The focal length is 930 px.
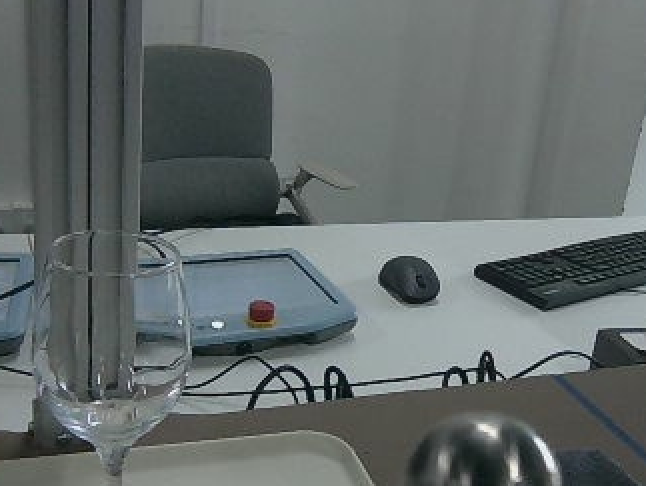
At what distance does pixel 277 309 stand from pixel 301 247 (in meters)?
0.286

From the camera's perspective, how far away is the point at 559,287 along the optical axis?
1.261 m

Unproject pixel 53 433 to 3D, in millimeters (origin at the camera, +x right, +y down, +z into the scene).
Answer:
(-183, 130, 651)

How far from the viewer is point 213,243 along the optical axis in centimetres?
132.5

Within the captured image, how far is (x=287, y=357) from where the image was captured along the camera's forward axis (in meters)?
1.034

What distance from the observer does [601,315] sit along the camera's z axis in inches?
48.25

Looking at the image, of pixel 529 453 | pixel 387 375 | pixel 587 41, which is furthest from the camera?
pixel 587 41

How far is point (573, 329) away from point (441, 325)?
0.585ft

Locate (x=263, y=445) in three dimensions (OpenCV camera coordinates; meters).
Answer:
(-0.042, 0.144, 0.664)

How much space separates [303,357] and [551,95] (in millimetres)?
1665

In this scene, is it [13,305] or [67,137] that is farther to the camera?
[13,305]

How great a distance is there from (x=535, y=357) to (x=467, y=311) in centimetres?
13.8

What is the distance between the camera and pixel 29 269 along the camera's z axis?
1.153 m

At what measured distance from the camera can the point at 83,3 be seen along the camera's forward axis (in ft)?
1.805

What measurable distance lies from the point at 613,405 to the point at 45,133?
50.0cm

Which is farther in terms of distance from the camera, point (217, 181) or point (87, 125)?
point (217, 181)

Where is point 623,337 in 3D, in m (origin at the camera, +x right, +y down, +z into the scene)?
(0.330, 0.103, 0.996)

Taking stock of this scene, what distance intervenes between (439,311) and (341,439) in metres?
0.517

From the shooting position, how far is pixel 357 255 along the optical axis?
1.361 m

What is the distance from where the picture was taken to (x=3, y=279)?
3.671 ft

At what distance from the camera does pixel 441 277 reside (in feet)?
4.288

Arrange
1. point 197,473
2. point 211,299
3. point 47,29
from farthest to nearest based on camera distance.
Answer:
1. point 211,299
2. point 197,473
3. point 47,29

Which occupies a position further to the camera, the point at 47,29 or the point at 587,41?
the point at 587,41
